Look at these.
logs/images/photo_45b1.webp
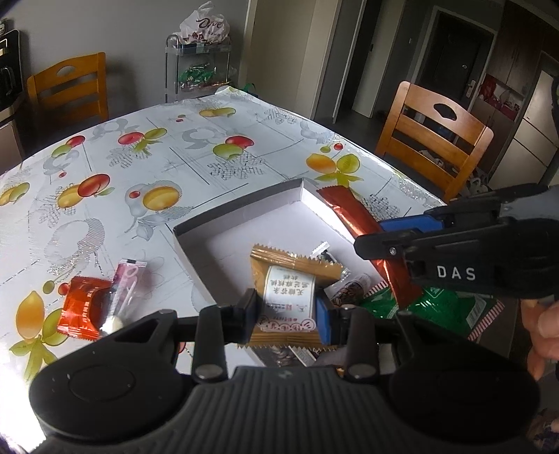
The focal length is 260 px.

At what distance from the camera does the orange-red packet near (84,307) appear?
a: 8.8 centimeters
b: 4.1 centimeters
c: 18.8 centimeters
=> c
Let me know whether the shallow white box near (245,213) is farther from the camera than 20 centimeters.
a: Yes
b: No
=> a
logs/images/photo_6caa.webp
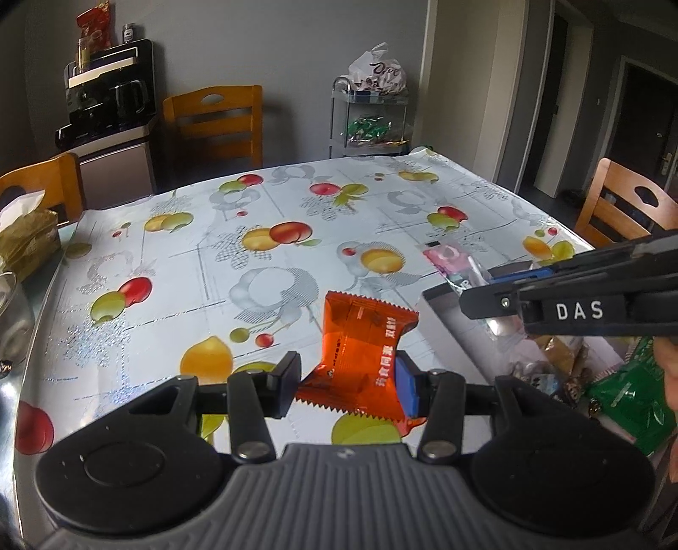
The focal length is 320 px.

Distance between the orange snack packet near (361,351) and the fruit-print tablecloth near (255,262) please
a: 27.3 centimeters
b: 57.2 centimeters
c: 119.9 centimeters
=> a
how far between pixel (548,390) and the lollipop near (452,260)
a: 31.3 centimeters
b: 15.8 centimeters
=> b
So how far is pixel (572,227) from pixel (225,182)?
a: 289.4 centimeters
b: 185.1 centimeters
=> a
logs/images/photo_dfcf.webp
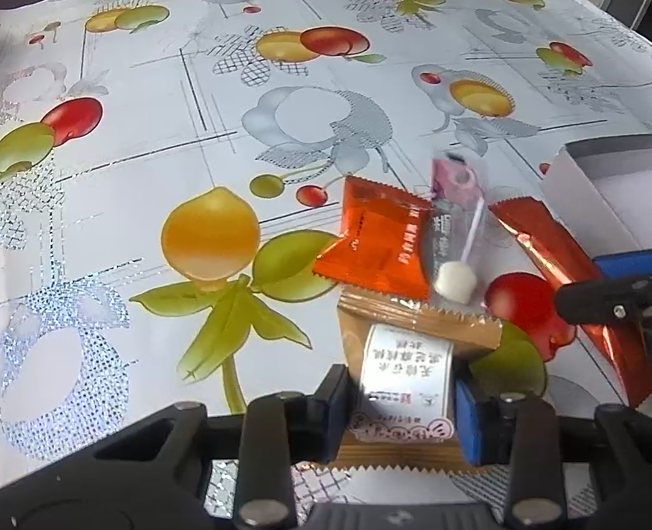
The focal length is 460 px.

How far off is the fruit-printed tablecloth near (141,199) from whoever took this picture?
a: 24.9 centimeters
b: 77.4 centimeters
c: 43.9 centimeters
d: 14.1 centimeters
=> a
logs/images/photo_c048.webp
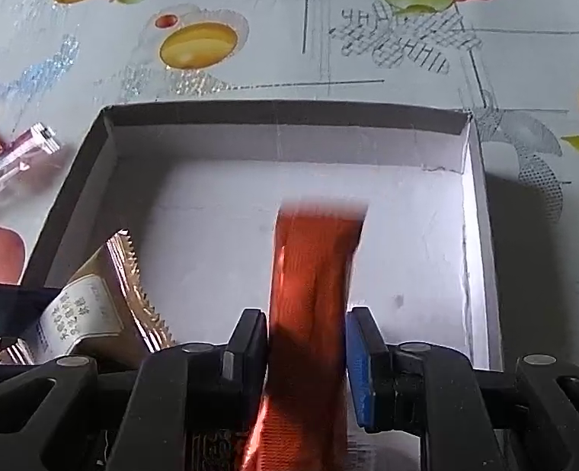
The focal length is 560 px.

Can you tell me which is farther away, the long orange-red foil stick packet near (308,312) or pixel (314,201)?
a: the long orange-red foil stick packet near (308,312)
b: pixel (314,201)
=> b
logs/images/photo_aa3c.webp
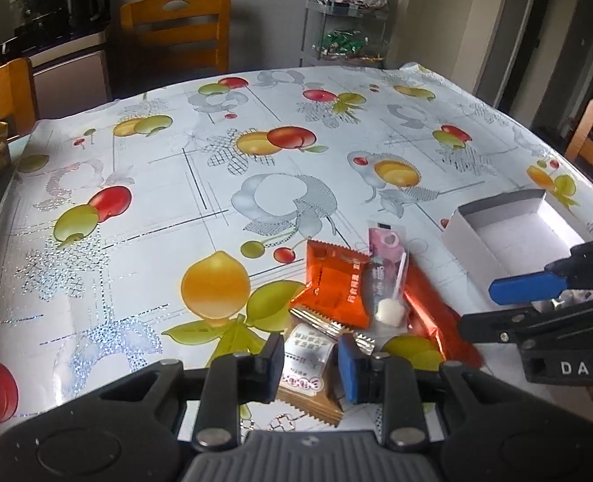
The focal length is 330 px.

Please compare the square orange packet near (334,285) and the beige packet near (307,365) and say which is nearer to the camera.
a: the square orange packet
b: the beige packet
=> b
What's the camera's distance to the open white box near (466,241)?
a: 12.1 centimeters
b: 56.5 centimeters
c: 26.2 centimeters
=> c
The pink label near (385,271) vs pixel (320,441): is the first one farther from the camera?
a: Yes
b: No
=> a
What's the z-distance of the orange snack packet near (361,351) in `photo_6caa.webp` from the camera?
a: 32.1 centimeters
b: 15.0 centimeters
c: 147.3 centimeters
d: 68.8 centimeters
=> b
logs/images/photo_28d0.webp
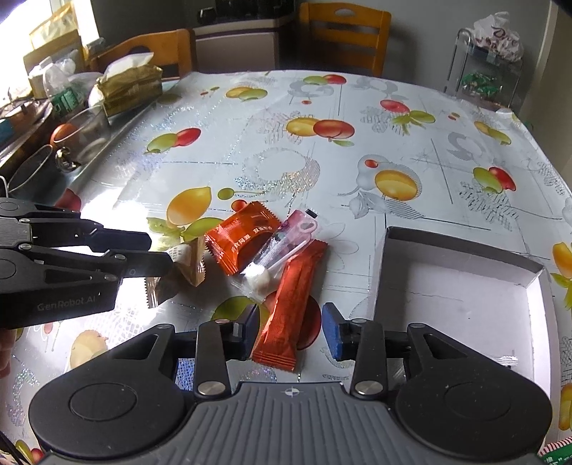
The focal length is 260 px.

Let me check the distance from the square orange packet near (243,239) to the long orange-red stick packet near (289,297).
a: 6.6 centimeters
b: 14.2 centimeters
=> a
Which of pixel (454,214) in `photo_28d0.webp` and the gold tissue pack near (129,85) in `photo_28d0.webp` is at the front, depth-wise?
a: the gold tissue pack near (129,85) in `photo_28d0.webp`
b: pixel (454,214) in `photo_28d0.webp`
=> b
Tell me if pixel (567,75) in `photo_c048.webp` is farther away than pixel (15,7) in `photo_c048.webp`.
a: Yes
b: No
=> b
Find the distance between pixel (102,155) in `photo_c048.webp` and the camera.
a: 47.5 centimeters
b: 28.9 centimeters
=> b
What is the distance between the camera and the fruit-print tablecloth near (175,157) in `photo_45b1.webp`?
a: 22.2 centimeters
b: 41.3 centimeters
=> b
